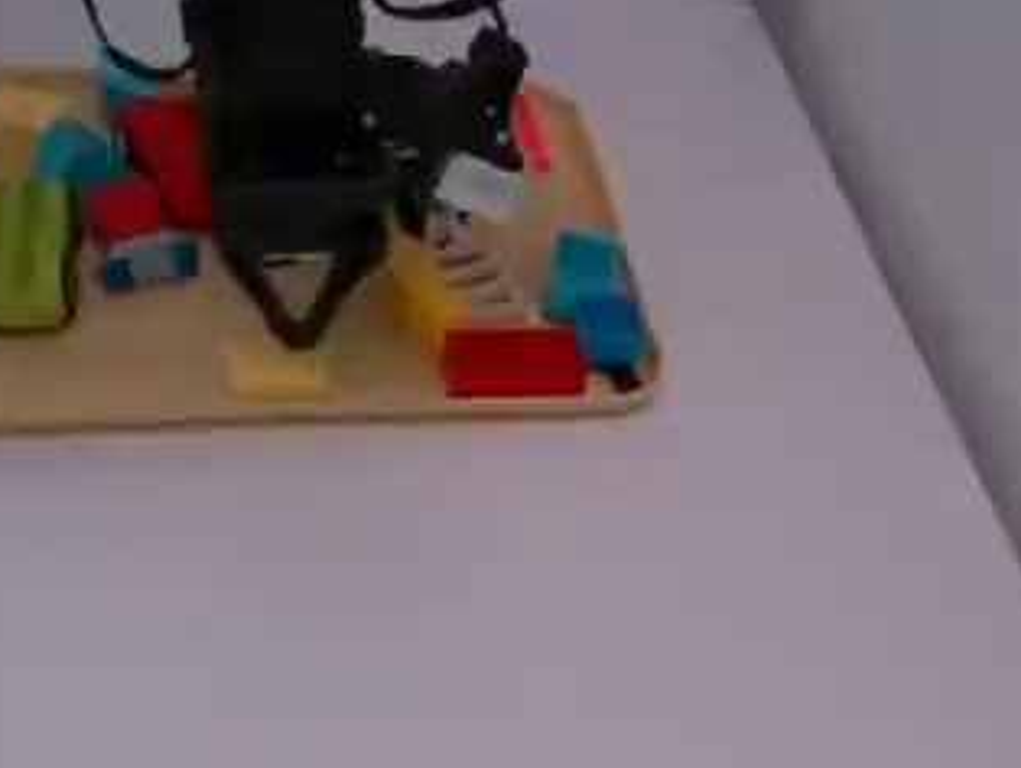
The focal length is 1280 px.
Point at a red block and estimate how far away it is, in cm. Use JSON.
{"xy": [492, 359], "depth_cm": 60.5}
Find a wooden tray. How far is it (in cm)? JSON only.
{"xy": [138, 359], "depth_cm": 59.2}
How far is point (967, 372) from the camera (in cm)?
68.8
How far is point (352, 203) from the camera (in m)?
0.49
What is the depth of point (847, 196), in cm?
80.6
